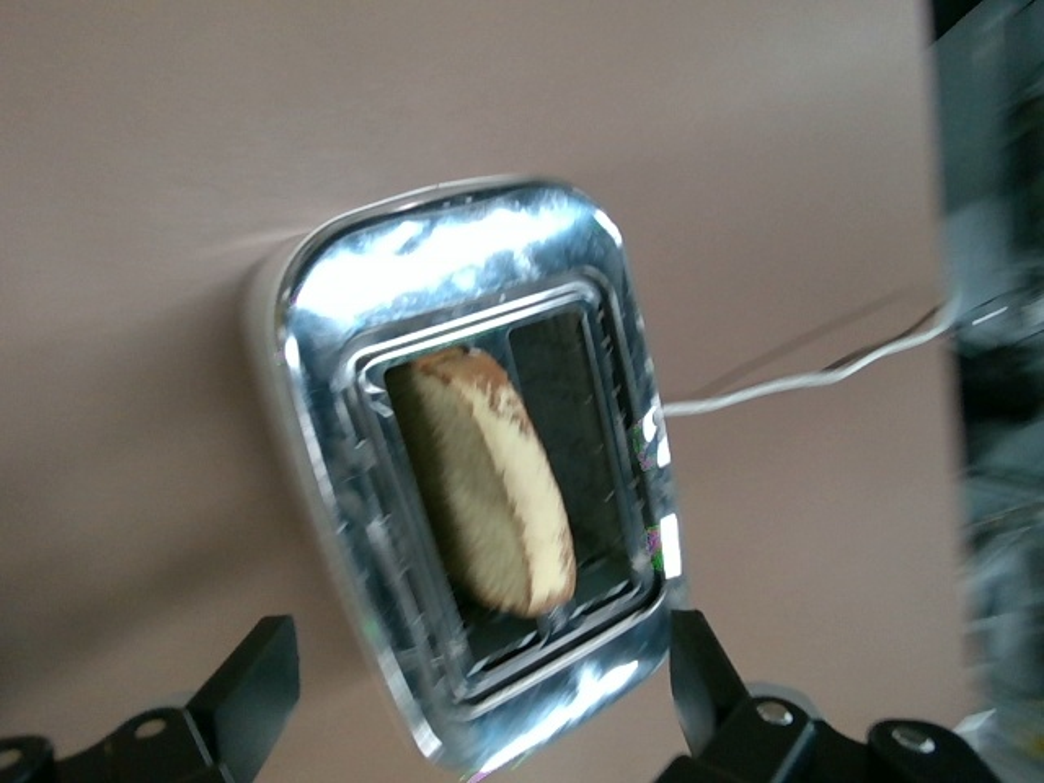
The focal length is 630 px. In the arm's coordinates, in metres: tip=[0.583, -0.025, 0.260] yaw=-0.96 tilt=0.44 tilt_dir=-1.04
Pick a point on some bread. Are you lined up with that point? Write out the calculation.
Bread: pixel (491, 496)
Going straight down, the gripper lands at: (402, 524)
Gap right in the picture ≈ 0.028 m
Gap up in the picture ≈ 0.014 m
Picture right, in the arm's axes = (cos(yaw), sin(yaw)) = (cos(-0.96), sin(-0.96)) = (0.574, -0.819)
Picture up, in the arm's axes = (-sin(yaw), cos(yaw)) = (0.819, 0.574)
Move = gap right · picture right + gap up · picture up = 0.028 · (0.574, -0.819) + 0.014 · (0.819, 0.574) = (0.028, -0.015) m
Goal = tip + move = (0.583, -0.025) + (0.028, -0.015) = (0.611, -0.040) m
Distance to move = √(0.028² + (-0.015)²) = 0.032 m
Lined up (within 0.02 m)? 0.032 ≥ 0.02, so no
